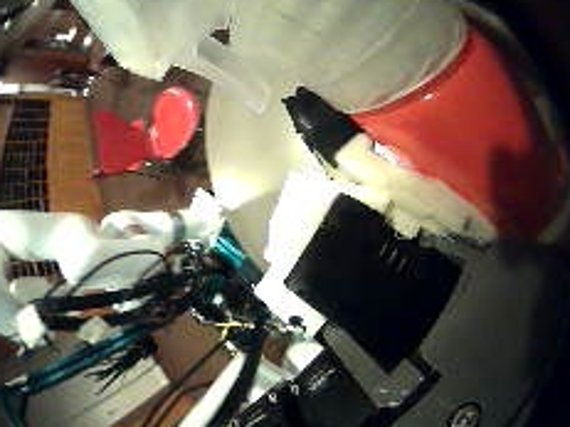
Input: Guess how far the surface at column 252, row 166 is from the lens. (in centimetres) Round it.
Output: 43 centimeters
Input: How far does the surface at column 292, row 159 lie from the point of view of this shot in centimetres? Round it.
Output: 40 centimeters
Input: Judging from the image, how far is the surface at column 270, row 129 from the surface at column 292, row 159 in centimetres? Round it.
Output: 9 centimeters
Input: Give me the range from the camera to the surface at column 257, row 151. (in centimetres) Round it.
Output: 43 centimeters
